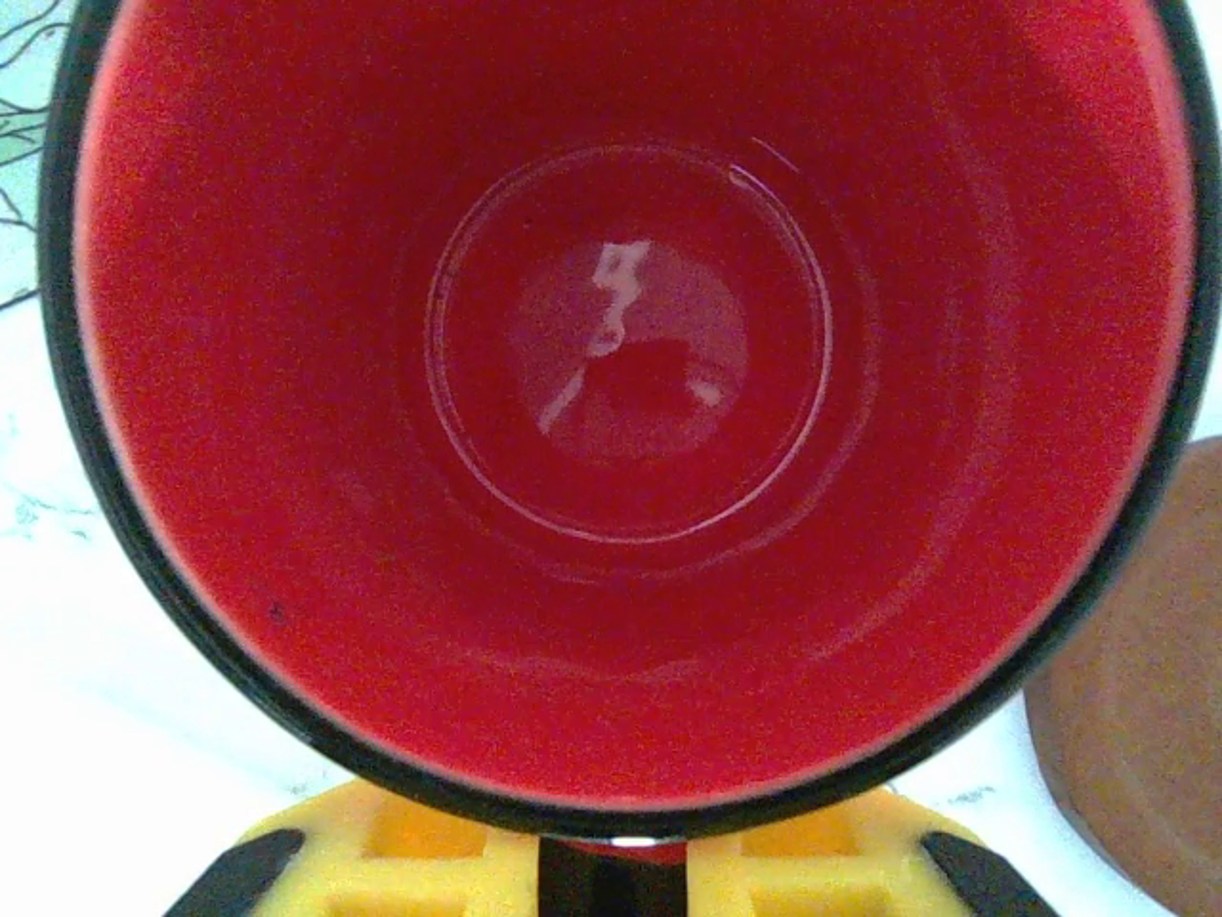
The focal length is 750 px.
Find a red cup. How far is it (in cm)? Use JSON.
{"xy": [631, 409], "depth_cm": 14.5}
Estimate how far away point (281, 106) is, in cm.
7.4
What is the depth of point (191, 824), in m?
0.167
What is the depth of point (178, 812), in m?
0.167
